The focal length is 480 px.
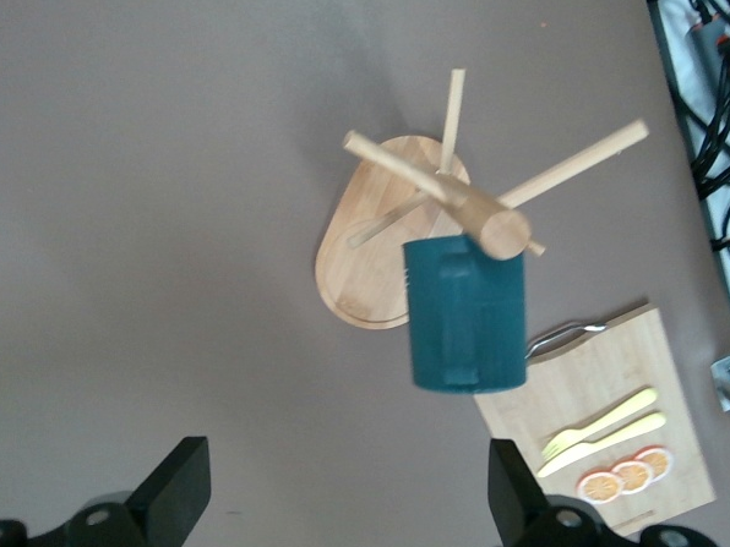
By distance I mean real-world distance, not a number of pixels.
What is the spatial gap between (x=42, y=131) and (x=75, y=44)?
9.1 cm

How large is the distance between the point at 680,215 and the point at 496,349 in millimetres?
397

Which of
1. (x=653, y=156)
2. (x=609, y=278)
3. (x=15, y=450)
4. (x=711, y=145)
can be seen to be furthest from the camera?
(x=15, y=450)

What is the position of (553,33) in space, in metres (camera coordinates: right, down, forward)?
(0.186, -0.237, 0.467)

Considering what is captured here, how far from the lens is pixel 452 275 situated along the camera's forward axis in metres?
0.264

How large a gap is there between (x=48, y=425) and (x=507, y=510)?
2.083ft

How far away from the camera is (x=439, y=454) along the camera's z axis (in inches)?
24.12

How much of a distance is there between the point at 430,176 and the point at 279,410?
0.388 meters

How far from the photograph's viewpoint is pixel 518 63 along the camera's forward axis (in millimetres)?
474

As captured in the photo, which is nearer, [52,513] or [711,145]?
[711,145]

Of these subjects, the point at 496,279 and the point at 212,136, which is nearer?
the point at 496,279

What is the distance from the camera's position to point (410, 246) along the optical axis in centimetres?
30.2

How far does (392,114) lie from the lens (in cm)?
48.5

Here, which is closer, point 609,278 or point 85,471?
point 609,278

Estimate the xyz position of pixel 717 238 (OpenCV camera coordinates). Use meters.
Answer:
(0.413, -0.042, 0.542)

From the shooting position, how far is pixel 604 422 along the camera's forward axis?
0.579m

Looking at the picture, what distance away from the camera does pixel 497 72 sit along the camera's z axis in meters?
0.476

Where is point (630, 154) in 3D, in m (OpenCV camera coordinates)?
(0.286, -0.128, 0.504)

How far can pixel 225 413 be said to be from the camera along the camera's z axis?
0.584 metres

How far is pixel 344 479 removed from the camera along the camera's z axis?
0.619m

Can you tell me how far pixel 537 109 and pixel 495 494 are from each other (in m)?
0.443

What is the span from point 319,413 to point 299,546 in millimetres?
220

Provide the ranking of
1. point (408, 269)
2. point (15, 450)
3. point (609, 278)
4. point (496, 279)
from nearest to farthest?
point (496, 279), point (408, 269), point (609, 278), point (15, 450)
